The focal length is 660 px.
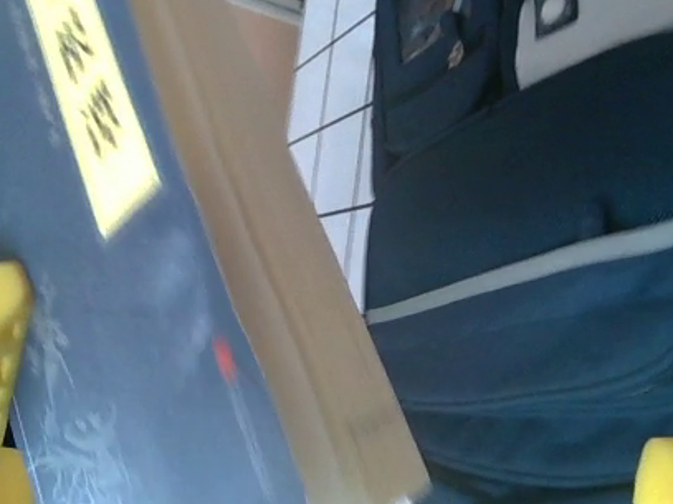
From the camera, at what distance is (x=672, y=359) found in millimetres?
230

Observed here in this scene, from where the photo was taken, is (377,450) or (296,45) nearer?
(377,450)

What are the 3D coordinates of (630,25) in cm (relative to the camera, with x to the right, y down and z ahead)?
(13.4, -10.3, 29.7)

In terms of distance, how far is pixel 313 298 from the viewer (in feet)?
0.410

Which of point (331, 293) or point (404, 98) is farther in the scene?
point (404, 98)

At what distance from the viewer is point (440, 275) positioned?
362 mm

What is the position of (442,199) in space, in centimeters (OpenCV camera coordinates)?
(6.0, -3.0, 37.6)

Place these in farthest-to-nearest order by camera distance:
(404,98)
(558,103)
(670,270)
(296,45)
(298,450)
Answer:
(296,45) > (404,98) > (558,103) > (670,270) > (298,450)

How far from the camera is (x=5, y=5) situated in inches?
6.85

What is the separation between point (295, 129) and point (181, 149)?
66.8 cm

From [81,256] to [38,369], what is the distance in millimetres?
47

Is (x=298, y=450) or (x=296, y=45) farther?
(x=296, y=45)

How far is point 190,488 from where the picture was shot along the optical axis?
138mm

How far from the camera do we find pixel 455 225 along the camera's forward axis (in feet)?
1.174

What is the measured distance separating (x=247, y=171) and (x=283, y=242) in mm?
16

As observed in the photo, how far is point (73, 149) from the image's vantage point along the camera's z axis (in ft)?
0.514

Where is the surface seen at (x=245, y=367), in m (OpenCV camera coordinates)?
(-0.017, 0.021, 0.119)

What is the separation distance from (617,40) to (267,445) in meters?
0.266

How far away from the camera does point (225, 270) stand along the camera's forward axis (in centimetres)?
12.1

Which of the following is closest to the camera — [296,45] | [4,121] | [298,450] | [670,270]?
[298,450]

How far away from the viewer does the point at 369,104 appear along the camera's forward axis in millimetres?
618

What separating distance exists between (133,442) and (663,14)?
274mm

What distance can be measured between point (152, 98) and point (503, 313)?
0.219 m
